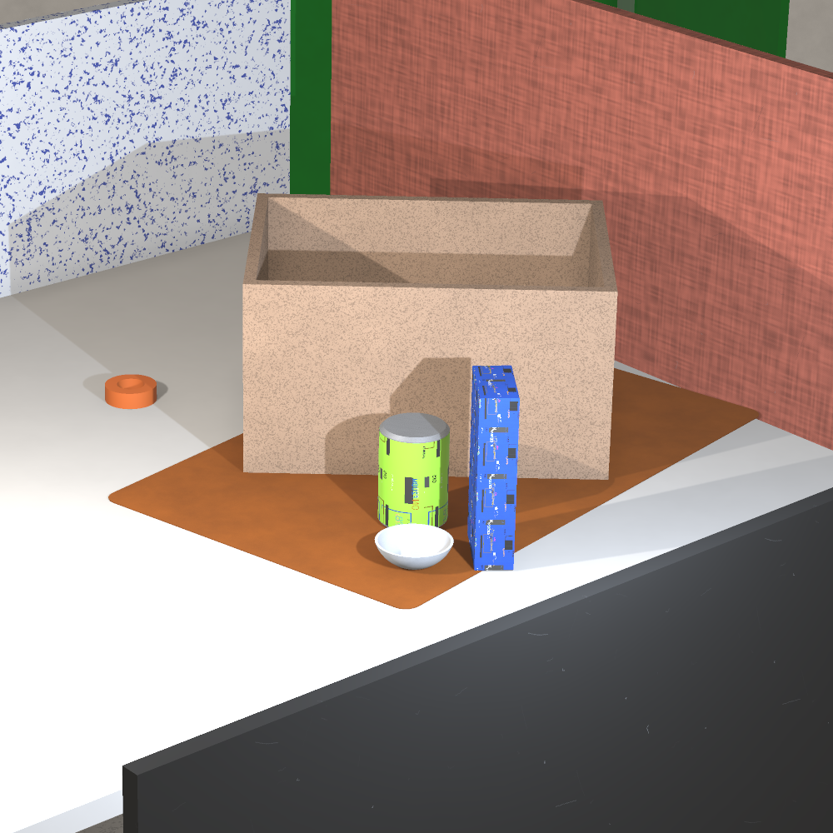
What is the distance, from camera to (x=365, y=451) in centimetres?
328.4

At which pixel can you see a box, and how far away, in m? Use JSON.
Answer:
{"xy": [493, 467], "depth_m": 3.035}

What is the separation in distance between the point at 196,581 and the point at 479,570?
290 millimetres

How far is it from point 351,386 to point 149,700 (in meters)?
0.561

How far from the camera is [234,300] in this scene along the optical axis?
378.3 centimetres

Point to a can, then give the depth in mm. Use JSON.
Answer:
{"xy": [413, 470], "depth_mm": 3126}

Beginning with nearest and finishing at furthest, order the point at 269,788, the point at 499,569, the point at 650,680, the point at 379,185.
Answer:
the point at 269,788
the point at 650,680
the point at 499,569
the point at 379,185

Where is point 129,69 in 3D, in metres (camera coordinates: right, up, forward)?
(-0.362, 0.438, 3.799)

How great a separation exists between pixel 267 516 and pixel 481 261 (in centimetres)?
48.5

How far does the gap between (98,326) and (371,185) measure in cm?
52.8

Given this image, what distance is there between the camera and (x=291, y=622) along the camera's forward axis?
2.966 m

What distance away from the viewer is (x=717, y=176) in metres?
3.557

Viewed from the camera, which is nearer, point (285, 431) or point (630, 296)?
point (285, 431)

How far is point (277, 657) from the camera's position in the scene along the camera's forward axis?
114.08 inches

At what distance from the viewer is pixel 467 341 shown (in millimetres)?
3233

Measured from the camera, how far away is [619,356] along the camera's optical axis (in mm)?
3764

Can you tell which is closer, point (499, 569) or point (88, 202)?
point (499, 569)

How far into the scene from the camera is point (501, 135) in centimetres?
382.9

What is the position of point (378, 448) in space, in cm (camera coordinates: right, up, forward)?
(-4.1, -3.5, 328.2)
